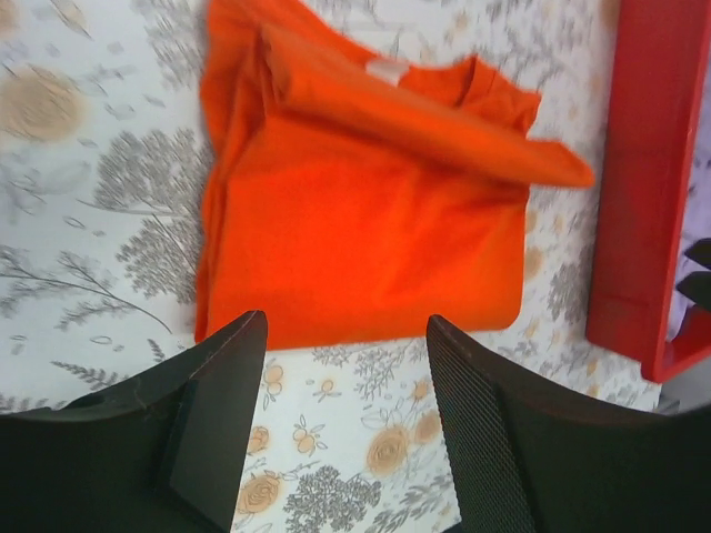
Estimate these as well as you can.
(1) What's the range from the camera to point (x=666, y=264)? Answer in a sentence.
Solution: The range from the camera to point (x=666, y=264) is 0.375 m.
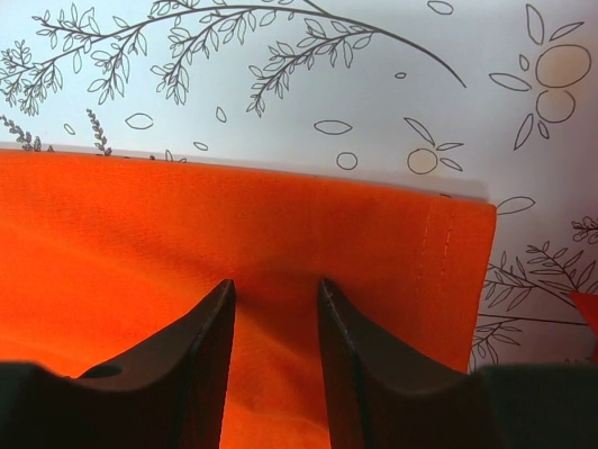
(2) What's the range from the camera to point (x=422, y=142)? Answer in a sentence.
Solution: The range from the camera to point (x=422, y=142) is 0.132 m.
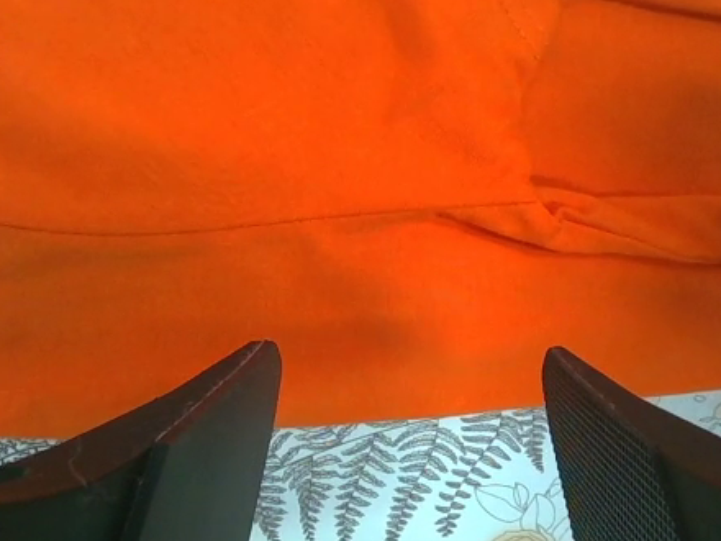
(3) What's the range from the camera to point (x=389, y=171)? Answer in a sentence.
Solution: The range from the camera to point (x=389, y=171) is 0.198 m.
